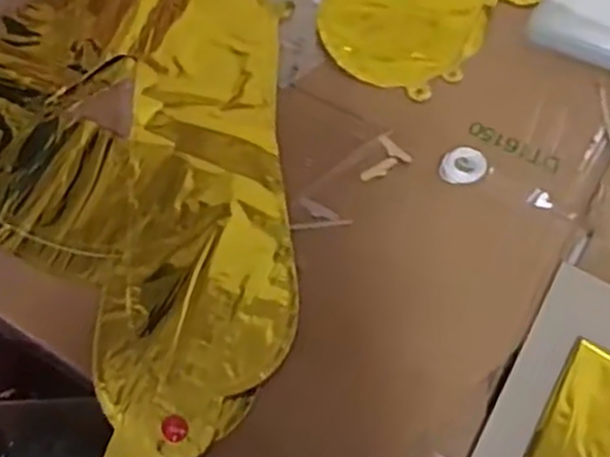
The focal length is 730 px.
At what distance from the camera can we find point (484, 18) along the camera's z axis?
0.57m

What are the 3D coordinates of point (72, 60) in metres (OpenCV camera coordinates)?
(-0.180, -0.130, 0.545)

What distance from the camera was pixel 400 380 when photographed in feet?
1.47

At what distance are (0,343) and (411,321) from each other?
925 millimetres

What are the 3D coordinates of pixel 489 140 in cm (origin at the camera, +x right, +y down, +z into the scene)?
(12.5, -6.1, 52.2)

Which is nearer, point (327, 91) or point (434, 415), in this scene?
point (434, 415)

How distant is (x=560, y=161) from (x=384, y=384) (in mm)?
198

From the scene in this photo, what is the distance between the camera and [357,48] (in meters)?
0.55

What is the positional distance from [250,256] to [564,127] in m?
0.24

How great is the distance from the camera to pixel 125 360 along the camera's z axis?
449 millimetres

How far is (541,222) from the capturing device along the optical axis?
495 millimetres

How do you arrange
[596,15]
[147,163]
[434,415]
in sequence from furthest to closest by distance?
[596,15]
[147,163]
[434,415]

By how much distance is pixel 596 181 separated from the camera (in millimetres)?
513

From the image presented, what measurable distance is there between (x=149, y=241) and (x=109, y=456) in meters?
0.14

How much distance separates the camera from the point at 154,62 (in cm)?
54.0

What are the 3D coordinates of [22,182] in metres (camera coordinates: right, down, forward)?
(-0.200, -0.032, 0.501)

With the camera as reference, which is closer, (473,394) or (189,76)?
(473,394)

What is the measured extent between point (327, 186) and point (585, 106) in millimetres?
193

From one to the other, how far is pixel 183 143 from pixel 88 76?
99mm

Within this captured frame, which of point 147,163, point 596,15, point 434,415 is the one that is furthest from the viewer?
point 596,15

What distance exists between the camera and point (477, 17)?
56.7 centimetres

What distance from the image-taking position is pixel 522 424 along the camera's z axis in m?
0.44

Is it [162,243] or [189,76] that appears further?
[189,76]
